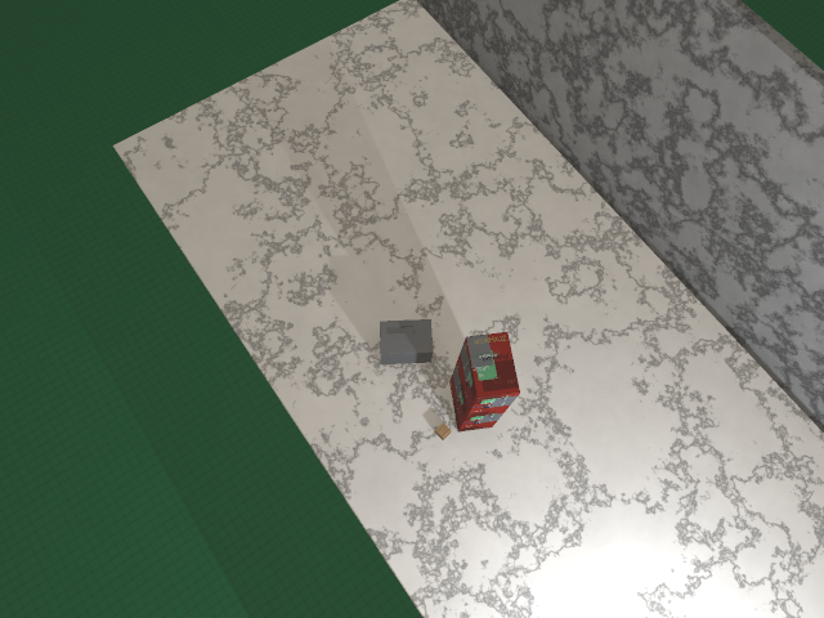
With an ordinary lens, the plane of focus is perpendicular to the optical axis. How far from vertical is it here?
68 degrees
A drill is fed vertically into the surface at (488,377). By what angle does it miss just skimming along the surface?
90 degrees
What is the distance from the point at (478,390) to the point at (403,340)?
255mm
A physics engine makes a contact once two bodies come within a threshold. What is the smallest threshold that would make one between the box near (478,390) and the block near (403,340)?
49mm
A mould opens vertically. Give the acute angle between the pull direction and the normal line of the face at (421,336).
0 degrees
